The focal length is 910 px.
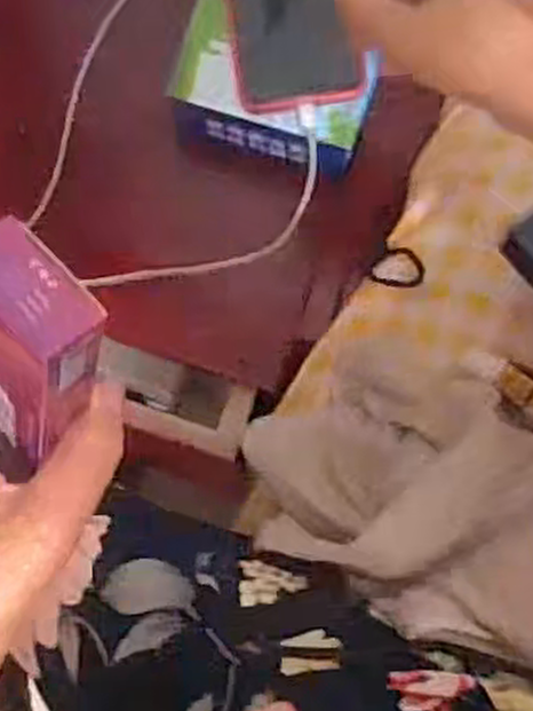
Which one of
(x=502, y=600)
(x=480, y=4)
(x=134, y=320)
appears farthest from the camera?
(x=134, y=320)

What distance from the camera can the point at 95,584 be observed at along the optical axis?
0.465 m

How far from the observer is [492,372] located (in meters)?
0.494

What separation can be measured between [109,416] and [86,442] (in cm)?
1.2

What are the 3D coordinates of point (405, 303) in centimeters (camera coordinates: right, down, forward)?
(7.7, -2.9, 52.6)

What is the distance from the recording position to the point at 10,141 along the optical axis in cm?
77.0

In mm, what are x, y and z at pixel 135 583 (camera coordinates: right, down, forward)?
(-67, 114, 455)

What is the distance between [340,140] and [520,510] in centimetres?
25.4

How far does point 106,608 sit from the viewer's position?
1.497 feet

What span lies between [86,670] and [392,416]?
20.6cm

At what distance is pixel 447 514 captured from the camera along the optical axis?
454 mm

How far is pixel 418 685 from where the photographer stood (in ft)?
1.389

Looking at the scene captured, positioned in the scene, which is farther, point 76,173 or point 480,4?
point 76,173

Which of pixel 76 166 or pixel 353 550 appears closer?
pixel 353 550

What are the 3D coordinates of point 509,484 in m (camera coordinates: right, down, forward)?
(0.116, 0.062, 0.453)

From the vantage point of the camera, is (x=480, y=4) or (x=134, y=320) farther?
(x=134, y=320)

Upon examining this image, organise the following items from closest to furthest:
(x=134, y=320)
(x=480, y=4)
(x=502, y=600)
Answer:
(x=480, y=4) < (x=502, y=600) < (x=134, y=320)

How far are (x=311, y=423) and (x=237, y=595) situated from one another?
108 mm

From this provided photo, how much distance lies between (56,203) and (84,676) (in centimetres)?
35.5

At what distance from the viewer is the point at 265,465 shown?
0.524m

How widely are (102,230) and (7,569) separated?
0.428 meters

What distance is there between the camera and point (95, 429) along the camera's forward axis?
29.9cm

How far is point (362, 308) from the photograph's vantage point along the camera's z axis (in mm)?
539
